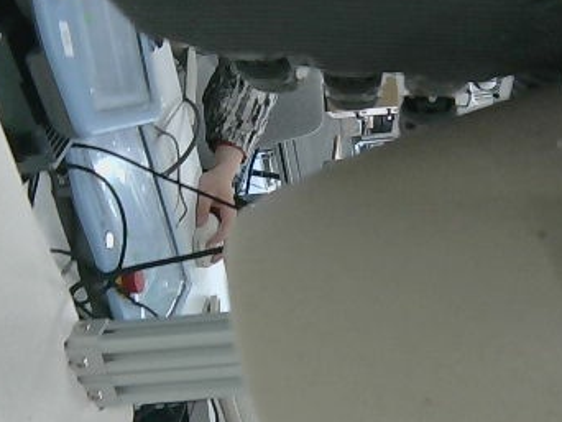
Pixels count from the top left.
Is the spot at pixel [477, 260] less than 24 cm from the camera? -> yes
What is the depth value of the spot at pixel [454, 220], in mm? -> 111
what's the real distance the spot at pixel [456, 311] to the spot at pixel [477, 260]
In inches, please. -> 0.3
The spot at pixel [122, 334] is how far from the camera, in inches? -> 22.4
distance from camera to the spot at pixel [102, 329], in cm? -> 57.3
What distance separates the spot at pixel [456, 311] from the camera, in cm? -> 10.7
